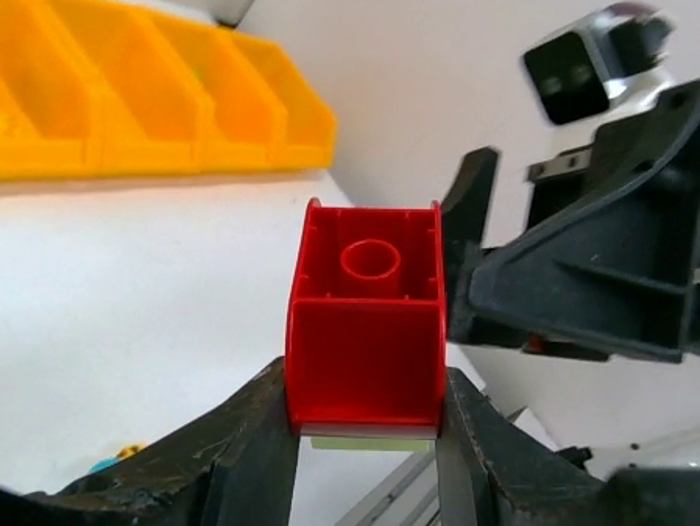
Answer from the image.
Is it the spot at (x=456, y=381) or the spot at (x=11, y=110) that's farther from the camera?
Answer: the spot at (x=11, y=110)
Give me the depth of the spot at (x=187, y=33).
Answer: 73.0 centimetres
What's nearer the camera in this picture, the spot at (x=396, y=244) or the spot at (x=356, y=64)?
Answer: the spot at (x=396, y=244)
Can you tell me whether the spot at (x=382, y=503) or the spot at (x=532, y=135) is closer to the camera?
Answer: the spot at (x=382, y=503)
